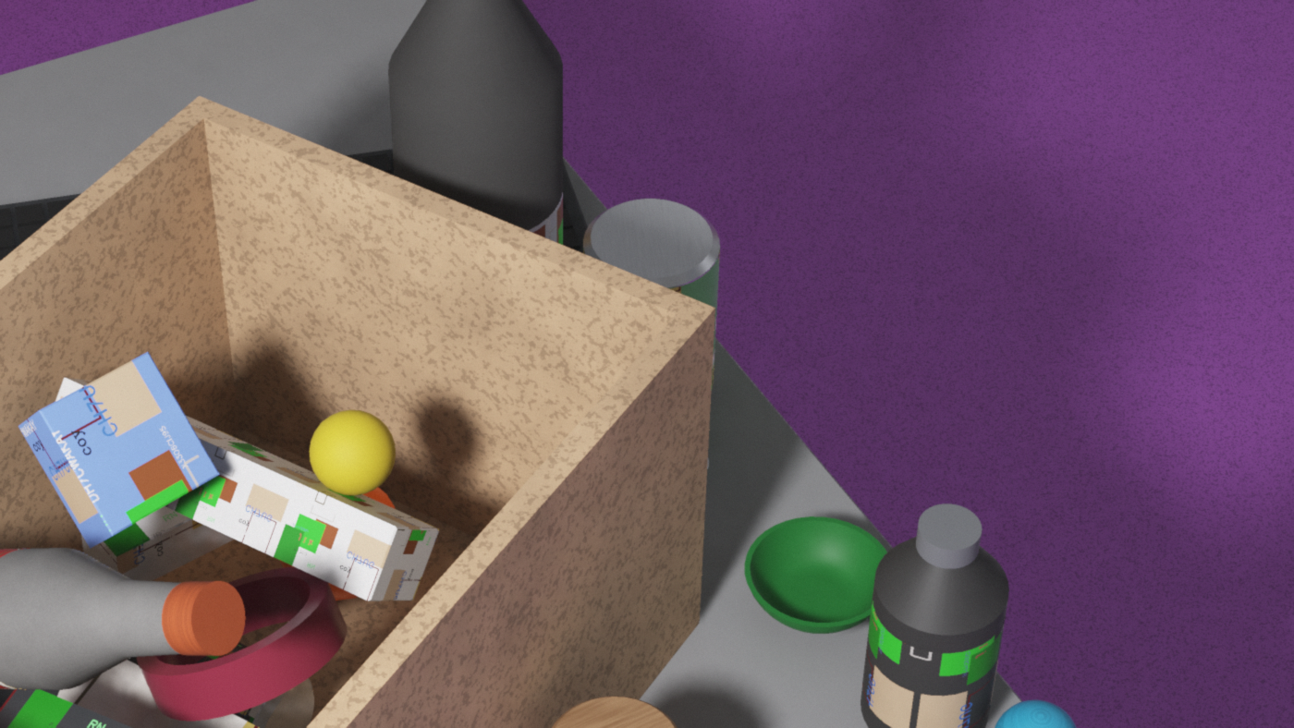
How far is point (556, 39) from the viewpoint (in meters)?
2.826

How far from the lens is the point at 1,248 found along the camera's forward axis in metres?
1.580

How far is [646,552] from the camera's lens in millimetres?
1290

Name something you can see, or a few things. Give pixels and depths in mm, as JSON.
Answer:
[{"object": "box", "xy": [118, 449], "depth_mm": 1208}, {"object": "ball", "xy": [352, 452], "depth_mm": 1232}]

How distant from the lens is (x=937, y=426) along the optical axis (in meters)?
2.413

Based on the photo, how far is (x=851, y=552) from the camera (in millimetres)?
1420

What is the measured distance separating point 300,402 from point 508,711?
0.983 feet

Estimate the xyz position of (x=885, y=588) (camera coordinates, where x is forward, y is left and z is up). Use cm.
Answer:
(129.0, -11.4, -10.7)

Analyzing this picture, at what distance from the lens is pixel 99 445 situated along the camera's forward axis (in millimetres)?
1204

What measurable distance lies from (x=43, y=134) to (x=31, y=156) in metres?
0.023

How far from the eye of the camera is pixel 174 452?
1.220m

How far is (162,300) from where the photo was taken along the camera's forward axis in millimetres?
1374

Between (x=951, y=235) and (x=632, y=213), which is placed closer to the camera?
(x=632, y=213)

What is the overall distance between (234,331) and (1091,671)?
3.283 ft

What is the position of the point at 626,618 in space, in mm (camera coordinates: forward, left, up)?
(1300, 10, -123)

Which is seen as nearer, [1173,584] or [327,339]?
[327,339]

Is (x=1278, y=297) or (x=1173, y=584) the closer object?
(x=1173, y=584)

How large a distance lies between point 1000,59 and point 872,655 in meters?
1.588
